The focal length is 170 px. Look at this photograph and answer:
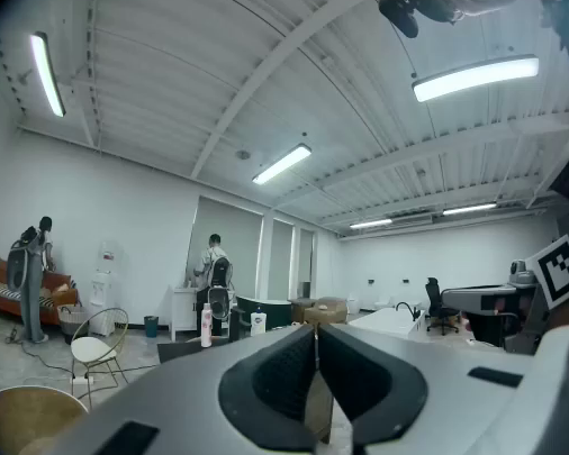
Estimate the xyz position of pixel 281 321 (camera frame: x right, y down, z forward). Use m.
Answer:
(-0.096, 1.867, 3.100)

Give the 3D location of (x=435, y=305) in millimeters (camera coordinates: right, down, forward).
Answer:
(2917, 1530, 2340)

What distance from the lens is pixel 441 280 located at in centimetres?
308.2

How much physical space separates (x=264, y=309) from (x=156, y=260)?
2000mm

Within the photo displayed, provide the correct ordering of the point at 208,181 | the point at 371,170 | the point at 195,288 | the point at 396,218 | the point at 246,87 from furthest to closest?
1. the point at 396,218
2. the point at 208,181
3. the point at 195,288
4. the point at 371,170
5. the point at 246,87

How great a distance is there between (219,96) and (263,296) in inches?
138.80

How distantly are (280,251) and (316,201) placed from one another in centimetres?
150.0

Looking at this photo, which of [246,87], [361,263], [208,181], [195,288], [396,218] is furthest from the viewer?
[361,263]

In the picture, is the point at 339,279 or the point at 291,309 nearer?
the point at 291,309

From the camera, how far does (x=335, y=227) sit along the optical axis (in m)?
4.917

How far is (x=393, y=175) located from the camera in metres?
2.438

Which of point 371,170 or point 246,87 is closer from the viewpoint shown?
point 246,87

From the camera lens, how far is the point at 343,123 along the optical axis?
168.9cm

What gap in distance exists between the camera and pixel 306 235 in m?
4.843

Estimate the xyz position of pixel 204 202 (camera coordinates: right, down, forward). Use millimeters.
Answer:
(-1566, -483, 3215)

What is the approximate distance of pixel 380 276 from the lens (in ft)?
14.104

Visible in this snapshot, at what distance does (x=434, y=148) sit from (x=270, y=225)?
3.460 meters

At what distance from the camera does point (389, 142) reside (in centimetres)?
178.9

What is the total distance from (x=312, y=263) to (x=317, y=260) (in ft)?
0.622

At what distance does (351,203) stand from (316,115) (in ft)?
8.154

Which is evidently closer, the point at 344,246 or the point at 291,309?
the point at 291,309

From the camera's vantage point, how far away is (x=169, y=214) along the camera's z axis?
8.977 ft

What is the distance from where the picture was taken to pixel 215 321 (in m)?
2.286
